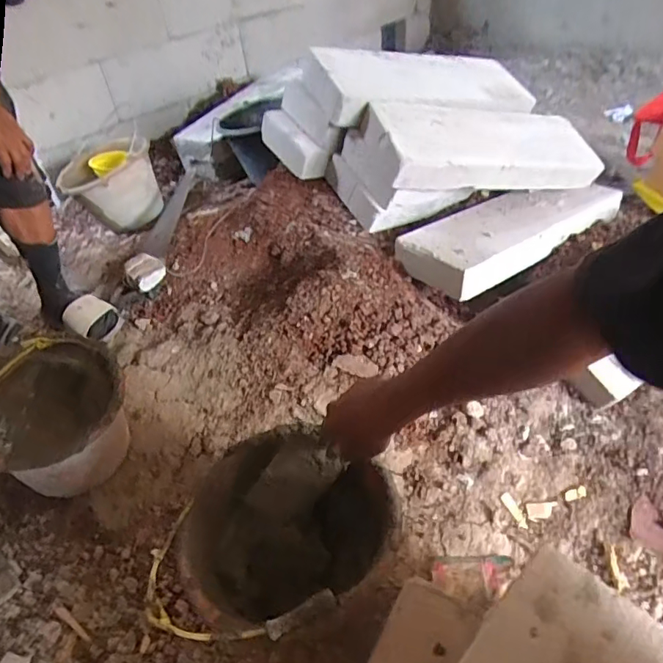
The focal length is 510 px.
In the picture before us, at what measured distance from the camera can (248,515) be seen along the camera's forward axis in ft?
2.276

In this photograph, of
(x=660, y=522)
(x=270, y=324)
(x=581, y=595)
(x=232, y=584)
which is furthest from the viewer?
(x=270, y=324)

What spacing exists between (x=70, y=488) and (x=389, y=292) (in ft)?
2.122

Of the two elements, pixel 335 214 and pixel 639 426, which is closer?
pixel 639 426

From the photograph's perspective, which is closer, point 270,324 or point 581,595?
point 581,595

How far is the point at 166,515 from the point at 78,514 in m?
0.157

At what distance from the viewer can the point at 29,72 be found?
1342 mm

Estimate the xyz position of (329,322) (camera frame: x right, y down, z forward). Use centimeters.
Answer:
(-0.4, -1.8, 98.2)

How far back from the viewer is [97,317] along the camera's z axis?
1105 mm

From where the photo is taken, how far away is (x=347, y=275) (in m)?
1.013

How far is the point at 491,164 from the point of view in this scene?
1058mm

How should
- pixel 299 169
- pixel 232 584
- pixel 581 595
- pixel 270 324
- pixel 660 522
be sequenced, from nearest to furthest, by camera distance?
pixel 581 595 → pixel 232 584 → pixel 660 522 → pixel 270 324 → pixel 299 169

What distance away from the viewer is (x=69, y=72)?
138.5 centimetres

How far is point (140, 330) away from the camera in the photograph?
1121 millimetres

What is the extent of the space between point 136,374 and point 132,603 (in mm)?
425

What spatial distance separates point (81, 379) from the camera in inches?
32.40

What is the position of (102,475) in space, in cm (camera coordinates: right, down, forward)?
(-38.5, 24.2, 85.3)

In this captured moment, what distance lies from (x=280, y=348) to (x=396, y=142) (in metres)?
0.449

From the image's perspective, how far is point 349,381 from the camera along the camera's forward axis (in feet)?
3.089

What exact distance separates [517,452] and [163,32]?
147.7 centimetres

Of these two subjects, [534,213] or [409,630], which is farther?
[534,213]

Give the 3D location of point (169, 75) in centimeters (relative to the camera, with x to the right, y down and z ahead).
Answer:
(-50.3, -79.6, 157.9)

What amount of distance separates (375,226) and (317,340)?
0.992ft
